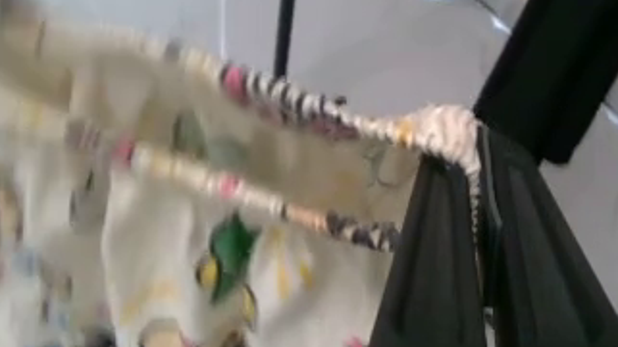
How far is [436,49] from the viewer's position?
5.234 ft

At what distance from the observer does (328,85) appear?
4.880ft

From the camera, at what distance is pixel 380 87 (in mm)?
1496

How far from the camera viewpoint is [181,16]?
155.6 centimetres

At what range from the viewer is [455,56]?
159.0 cm

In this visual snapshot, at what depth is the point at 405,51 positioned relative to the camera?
5.174 feet

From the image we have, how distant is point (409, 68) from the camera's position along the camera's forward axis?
1.55 meters

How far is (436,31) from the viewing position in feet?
5.36
